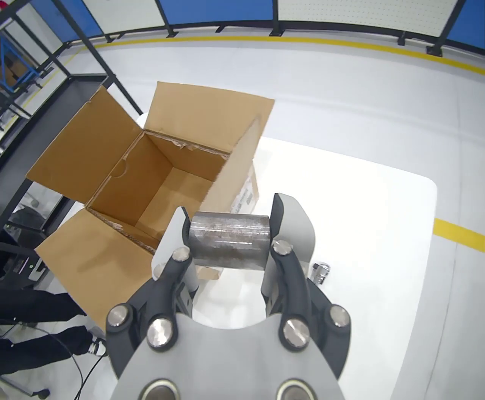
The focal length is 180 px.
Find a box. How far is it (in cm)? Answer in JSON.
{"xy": [113, 158], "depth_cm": 41.4}
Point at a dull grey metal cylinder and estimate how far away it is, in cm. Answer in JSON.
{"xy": [229, 242], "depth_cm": 10.7}
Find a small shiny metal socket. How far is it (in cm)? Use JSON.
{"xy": [321, 272], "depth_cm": 36.8}
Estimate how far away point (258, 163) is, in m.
0.52
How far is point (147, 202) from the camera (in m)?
0.54
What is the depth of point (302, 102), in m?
1.43
